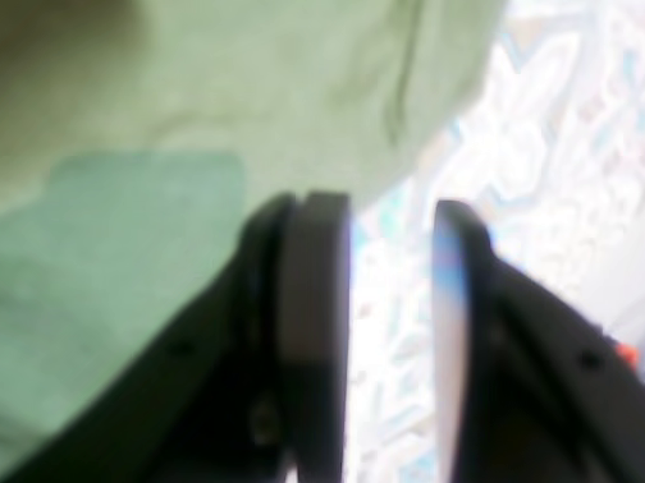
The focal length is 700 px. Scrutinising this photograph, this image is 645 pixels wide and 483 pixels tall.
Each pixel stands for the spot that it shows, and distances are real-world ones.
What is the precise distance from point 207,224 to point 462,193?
11.1cm

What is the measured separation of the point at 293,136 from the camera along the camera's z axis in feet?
0.618

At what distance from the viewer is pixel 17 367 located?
0.557 feet

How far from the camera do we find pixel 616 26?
269mm

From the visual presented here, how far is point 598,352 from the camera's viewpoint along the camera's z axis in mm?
79

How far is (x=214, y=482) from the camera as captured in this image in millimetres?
83

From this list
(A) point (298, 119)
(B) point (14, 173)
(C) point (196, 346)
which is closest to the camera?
(C) point (196, 346)

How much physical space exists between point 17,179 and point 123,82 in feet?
0.097

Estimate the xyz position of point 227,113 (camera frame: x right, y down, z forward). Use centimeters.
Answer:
(-2.2, -3.0, 17.4)

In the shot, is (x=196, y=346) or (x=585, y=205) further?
(x=585, y=205)

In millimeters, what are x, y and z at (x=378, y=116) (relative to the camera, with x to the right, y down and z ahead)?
(16, -35, 200)

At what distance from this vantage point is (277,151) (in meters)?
0.188

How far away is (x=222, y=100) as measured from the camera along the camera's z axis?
0.561 feet

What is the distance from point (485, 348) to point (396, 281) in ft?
0.564

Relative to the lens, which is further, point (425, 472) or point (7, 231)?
point (425, 472)

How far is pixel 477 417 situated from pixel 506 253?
0.707ft

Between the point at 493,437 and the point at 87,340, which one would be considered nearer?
the point at 493,437

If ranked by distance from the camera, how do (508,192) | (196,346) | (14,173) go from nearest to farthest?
(196,346) → (14,173) → (508,192)

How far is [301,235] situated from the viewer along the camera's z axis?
91mm

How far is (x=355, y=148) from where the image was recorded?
0.203 metres

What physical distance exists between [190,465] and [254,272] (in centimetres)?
2.7

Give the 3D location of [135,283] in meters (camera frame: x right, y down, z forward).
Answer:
(-0.047, 0.011, 0.181)
